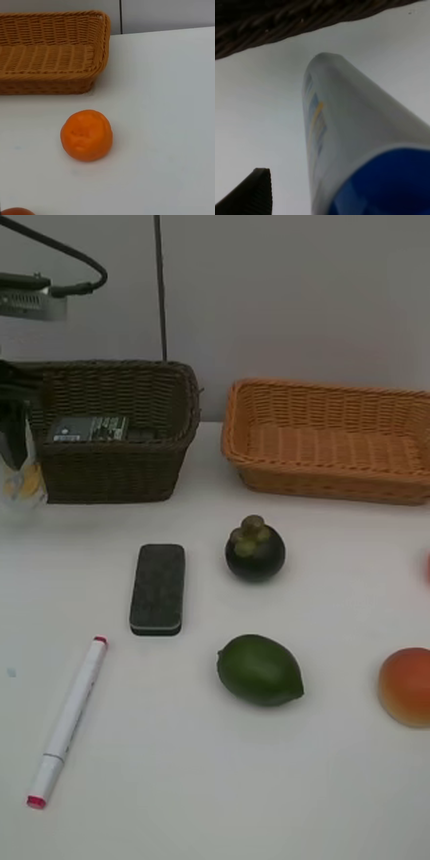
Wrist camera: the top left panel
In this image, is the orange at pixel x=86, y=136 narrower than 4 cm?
no
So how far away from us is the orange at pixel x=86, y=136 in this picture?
41.8 cm
